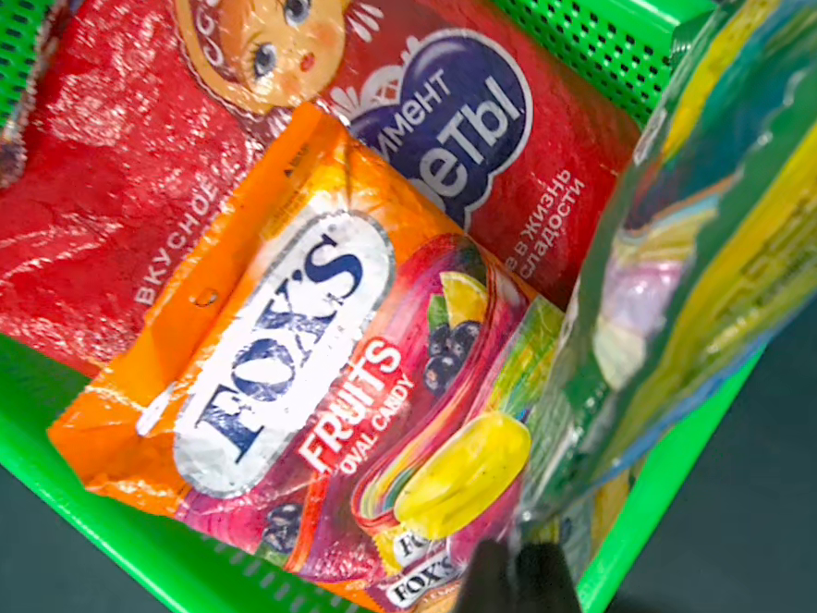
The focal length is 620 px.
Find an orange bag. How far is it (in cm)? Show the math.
Position in the image: (309, 411)
Edges: (236, 546), (471, 240)
Apparent span = sqrt((471 - 236)**2 + (546 - 240)**2) = 386 px
Actual span ~ 12.8 cm
Distance from the camera = focal length * actual span / apparent span = 620 * 12.8 / 386 = 20.6 cm
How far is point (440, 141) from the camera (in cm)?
21.7
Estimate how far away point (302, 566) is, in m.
0.219
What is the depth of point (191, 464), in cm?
20.6
